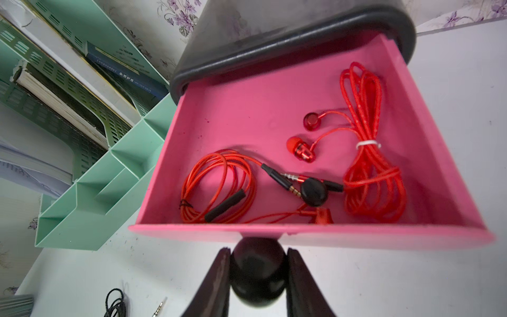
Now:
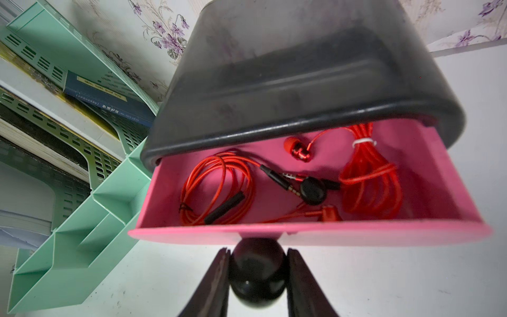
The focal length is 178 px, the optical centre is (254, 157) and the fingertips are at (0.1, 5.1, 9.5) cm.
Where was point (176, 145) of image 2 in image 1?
[203, 67]
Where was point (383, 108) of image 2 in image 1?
[358, 19]
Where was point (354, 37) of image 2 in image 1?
out of view
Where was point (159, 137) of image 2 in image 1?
[186, 63]
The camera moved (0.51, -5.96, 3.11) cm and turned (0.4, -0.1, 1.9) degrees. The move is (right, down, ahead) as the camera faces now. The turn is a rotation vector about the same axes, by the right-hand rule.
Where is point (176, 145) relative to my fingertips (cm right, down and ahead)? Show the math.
Match in image 1: (203, 67)
Lens distortion: small, but non-square pixels can throw off triangulation
Depth: about 11.4 cm
Right of the camera = (x - centre x) * depth / focal length = (176 - 254) * 11.4 / 178 = -5.0 cm
Down from the camera = (y - centre y) * depth / focal length = (145 - 157) * 11.4 / 178 = -0.8 cm
From the fingertips = (right, down, depth) - fingertips = (-5.0, -0.8, 11.4) - (0.1, 5.1, 9.5) = (-5.1, -5.9, 1.9) cm
If I closed now, would that point be between the fingertips? no
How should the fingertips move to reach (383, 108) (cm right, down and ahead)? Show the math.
Match in image 1: (358, 19)
Lens distortion: small, but non-square pixels can throw off triangulation
Depth: about 7.6 cm
Right of the camera = (x - centre x) * depth / focal length = (383 - 254) * 7.6 / 178 = 5.5 cm
Down from the camera = (y - centre y) * depth / focal length = (108 - 157) * 7.6 / 178 = -2.1 cm
From the fingertips = (right, down, depth) - fingertips = (5.5, -2.1, 7.6) - (0.1, 5.1, 9.5) = (5.4, -7.2, -1.9) cm
If I closed now, would that point be between the fingertips? no
